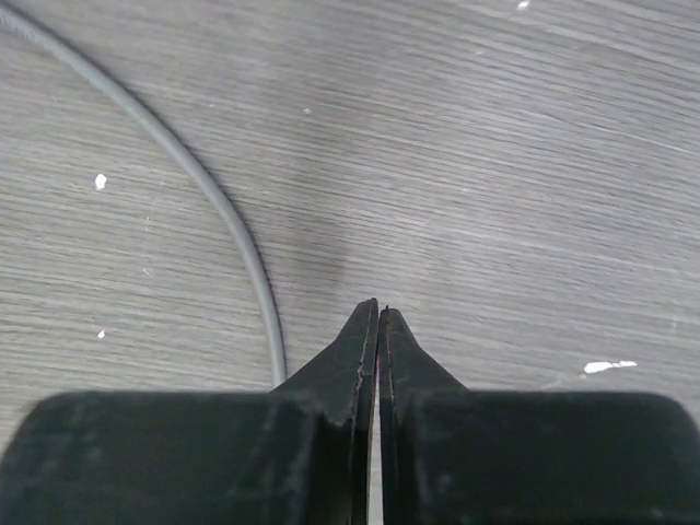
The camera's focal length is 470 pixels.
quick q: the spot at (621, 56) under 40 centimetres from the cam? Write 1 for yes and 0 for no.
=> 1
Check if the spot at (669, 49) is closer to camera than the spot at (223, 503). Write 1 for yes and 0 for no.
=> 0
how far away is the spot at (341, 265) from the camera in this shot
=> roughly 19.8 centimetres
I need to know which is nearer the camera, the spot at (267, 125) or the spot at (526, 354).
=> the spot at (267, 125)
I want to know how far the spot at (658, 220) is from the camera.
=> roughly 20.0 centimetres
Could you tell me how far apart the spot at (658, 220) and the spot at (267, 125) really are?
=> roughly 17.3 centimetres
